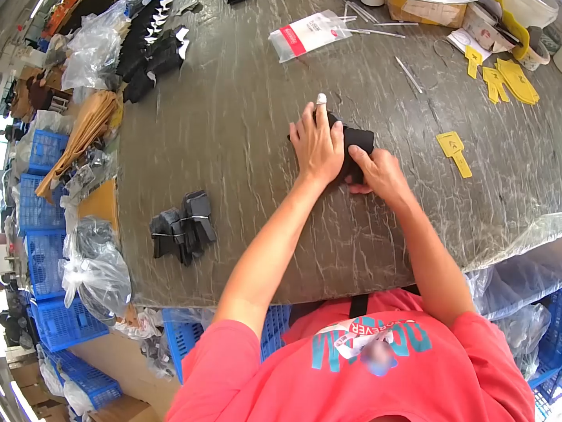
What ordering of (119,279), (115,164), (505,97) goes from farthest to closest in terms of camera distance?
(115,164) > (119,279) > (505,97)

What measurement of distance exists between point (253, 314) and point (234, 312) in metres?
0.031

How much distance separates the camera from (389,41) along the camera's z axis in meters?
0.397

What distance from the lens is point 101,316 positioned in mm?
569

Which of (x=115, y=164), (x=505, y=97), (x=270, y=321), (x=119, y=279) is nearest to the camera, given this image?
(x=505, y=97)

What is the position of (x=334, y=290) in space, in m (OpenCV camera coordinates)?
(0.093, 0.140, 0.400)

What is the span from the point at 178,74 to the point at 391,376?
0.796 metres

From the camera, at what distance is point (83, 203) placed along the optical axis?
70.4cm

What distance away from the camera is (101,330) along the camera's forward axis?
5.244 ft

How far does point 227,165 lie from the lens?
0.494 metres

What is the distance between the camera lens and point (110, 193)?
0.629m

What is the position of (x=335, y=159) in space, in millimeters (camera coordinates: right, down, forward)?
(83, -79, 359)

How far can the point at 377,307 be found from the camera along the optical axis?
38.4cm

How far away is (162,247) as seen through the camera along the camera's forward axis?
0.504m

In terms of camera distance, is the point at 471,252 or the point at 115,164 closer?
the point at 471,252

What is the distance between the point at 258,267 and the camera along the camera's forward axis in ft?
1.043

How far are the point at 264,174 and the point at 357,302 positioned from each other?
30.1cm

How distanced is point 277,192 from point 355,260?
18.8 cm

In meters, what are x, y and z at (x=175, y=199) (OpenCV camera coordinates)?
(-0.251, -0.028, 0.535)

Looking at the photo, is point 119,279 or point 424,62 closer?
point 424,62

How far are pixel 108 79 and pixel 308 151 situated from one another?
2.979 ft

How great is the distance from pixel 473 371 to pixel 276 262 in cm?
29.2
